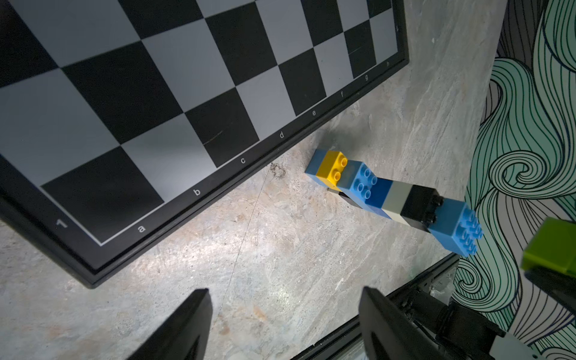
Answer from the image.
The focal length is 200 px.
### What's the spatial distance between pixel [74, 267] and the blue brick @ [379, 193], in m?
around 0.245 m

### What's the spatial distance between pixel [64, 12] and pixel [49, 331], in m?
around 0.194 m

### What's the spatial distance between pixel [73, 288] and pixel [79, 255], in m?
around 0.059 m

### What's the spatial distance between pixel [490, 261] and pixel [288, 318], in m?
around 0.673 m

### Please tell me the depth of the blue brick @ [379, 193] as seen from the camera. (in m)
around 0.216 m

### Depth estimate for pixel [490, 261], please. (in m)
around 0.586 m

